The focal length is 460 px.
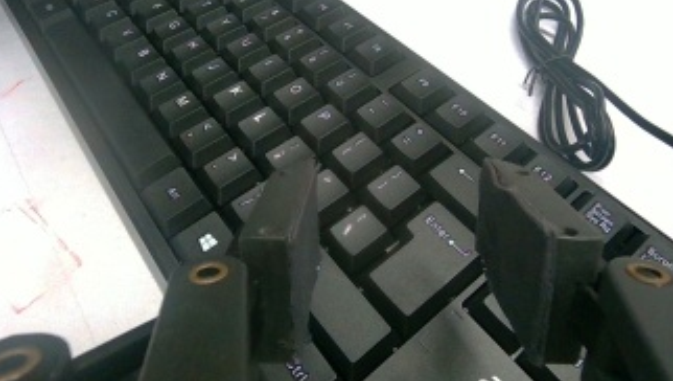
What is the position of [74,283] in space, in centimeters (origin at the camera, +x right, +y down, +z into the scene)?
(-8.8, 3.1, 15.9)

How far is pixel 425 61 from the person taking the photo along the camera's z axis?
185 mm

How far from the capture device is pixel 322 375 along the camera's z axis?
4.69 inches

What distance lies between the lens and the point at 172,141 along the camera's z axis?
17.3cm

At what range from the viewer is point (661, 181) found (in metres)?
0.171

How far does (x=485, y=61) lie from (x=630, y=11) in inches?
3.78

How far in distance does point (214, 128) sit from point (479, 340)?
0.374 ft

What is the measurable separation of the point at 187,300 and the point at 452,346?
84mm

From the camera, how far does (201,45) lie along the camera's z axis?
196mm

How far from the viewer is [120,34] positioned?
0.672 ft

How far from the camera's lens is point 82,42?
0.205m

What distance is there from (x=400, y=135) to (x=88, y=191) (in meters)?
0.122

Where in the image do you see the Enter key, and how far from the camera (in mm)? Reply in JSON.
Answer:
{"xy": [433, 256], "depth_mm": 134}

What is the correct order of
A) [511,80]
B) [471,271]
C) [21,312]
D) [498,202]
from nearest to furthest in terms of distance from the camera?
1. [498,202]
2. [471,271]
3. [21,312]
4. [511,80]

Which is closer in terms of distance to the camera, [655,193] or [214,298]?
[214,298]

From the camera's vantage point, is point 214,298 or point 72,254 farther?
point 72,254

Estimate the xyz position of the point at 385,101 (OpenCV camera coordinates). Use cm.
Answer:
(1.9, -3.4, 17.0)

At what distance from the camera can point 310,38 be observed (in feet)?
0.633
